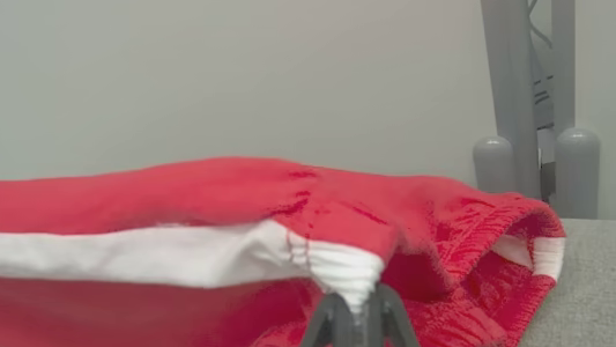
### Please verify whether the lens is less than 100 centimeters from the metal post at x=507, y=23.
yep

### For the log: distance between the metal post at x=507, y=23 and the surface at x=266, y=8 in centimeters?
around 21.2 centimeters

### What's the as-the-crow-flies distance from the surface at x=600, y=196 to the surface at x=586, y=181 in centimeters?
around 3.0 centimeters

